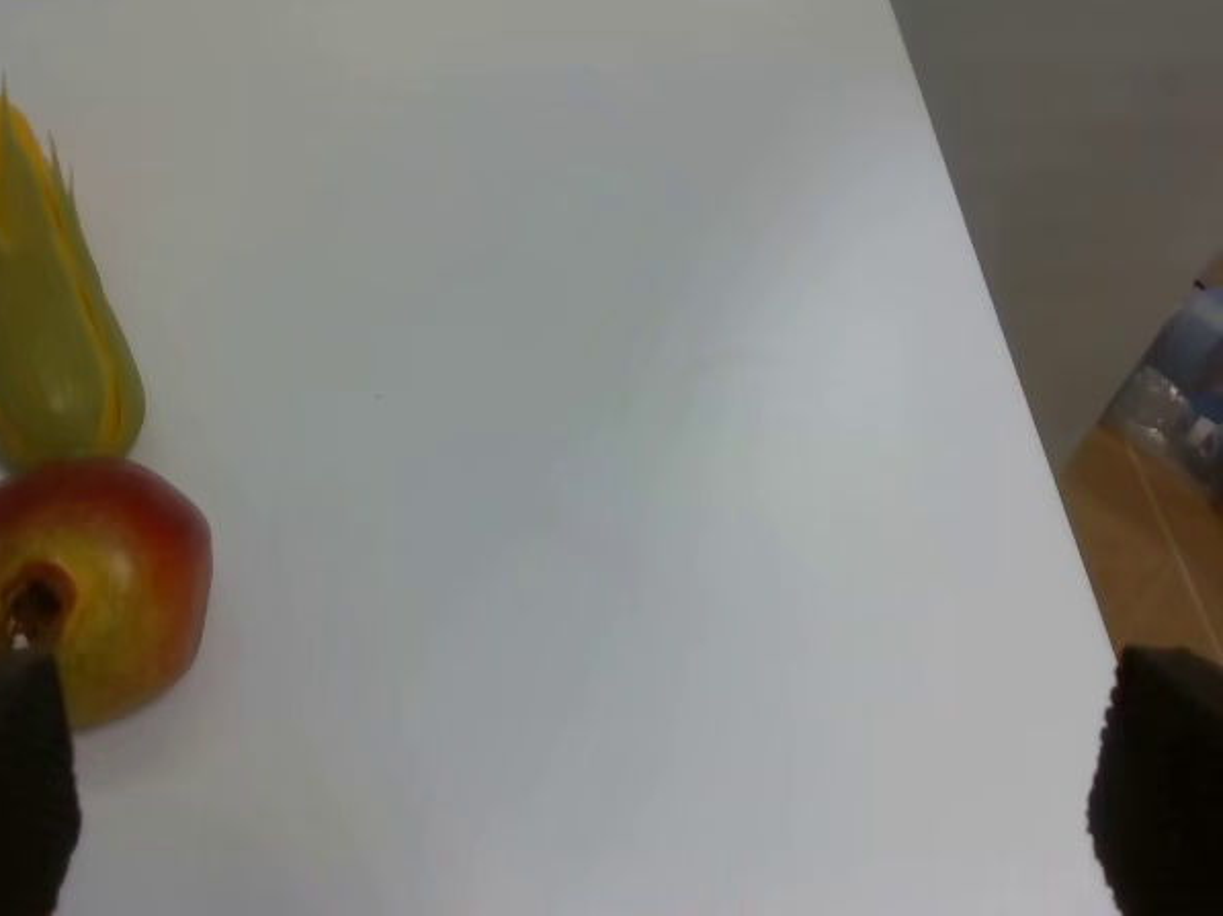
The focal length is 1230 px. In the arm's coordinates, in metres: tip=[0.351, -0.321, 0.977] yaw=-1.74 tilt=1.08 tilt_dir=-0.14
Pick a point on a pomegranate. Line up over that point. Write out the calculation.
Pomegranate: at (87, 578)
Where the gripper would land: below the picture
Error right in the picture ≈ -0.141 m
Error up in the picture ≈ 0.130 m
Picture right, in the arm's axes = (cos(yaw), sin(yaw)) = (cos(-1.74), sin(-1.74)) = (-0.168, -0.986)
Picture up, in the arm's axes = (-sin(yaw), cos(yaw)) = (0.986, -0.168)
Move = error right × picture right + error up × picture up = -0.141 × (-0.168, -0.986) + 0.130 × (0.986, -0.168) = (0.152, 0.117) m
Target = tip + move = (0.351, -0.321) + (0.152, 0.117) = (0.503, -0.204) m
Length of the move = √(0.152² + 0.117²) = 0.192 m
Already lined up (within 0.02 m)? 0.192 ≥ 0.02, so no
